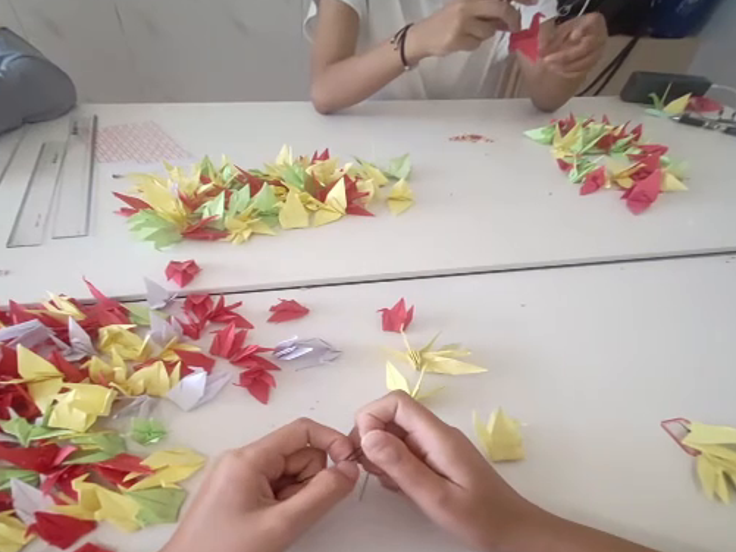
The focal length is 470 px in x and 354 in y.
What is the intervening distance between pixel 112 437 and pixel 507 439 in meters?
0.268

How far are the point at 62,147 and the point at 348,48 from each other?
1.549 ft

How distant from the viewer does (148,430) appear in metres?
0.272

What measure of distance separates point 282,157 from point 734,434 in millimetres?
594

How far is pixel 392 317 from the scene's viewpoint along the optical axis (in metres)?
0.410

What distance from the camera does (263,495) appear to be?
0.659 feet

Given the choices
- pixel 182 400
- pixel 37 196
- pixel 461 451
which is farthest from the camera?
pixel 37 196

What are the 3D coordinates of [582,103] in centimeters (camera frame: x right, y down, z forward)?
(39.2, -39.7, 103.1)

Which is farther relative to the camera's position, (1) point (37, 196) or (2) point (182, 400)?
(1) point (37, 196)

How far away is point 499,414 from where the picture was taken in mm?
309

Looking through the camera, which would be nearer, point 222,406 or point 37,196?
point 222,406

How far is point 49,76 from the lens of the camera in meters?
0.758

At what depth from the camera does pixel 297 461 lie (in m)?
0.233

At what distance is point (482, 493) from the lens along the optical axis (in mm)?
216

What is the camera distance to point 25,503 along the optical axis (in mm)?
221

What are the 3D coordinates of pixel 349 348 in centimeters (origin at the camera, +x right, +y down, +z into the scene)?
(-1.5, 8.2, 38.2)

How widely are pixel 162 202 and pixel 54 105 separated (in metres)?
0.419

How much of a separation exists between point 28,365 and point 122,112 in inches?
26.66

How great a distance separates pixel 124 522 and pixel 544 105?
1008 mm

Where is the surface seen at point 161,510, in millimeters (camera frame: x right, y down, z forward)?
(-121, 180, 228)

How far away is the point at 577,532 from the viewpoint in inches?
8.75

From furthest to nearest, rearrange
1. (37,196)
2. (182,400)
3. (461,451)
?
1. (37,196)
2. (182,400)
3. (461,451)

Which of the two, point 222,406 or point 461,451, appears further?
point 222,406
